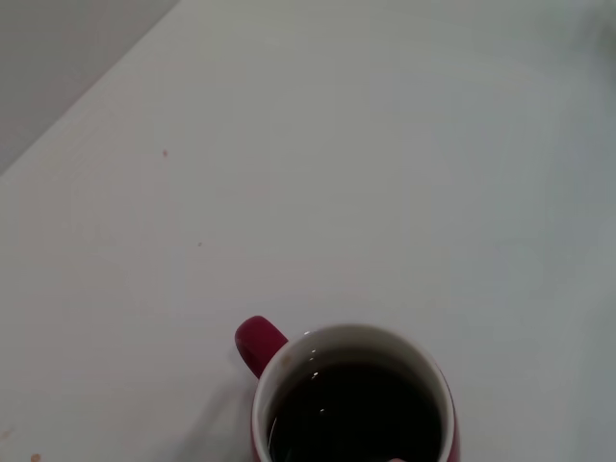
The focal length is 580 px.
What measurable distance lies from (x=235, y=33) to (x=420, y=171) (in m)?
0.23

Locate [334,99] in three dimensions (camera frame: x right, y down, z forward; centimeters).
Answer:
(2.6, -10.7, 47.0)

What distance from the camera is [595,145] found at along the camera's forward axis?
413 mm

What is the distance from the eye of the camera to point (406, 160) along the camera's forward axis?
1.391 ft

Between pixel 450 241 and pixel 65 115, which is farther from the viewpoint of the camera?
pixel 65 115

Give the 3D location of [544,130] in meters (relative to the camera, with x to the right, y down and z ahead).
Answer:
(0.175, -0.075, 0.427)

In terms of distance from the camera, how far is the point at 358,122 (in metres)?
0.45

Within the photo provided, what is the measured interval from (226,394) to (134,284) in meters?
0.10

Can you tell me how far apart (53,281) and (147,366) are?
0.10 meters

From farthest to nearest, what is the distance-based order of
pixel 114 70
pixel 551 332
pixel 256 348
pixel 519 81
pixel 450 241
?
pixel 114 70 → pixel 519 81 → pixel 450 241 → pixel 551 332 → pixel 256 348

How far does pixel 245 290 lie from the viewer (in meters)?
0.37

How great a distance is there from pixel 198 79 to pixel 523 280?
311mm

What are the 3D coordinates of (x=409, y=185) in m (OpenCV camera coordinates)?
(0.075, -0.034, 0.410)

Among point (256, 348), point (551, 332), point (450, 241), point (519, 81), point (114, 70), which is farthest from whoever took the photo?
point (114, 70)

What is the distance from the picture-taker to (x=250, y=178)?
1.409 feet

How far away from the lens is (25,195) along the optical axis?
0.44m

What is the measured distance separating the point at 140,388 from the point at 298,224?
0.14 meters

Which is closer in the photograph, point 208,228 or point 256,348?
point 256,348

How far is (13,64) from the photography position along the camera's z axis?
17.01 inches

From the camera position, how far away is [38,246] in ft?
1.35

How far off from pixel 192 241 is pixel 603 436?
268mm

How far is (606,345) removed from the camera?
0.33 meters

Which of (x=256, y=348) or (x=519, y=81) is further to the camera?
(x=519, y=81)
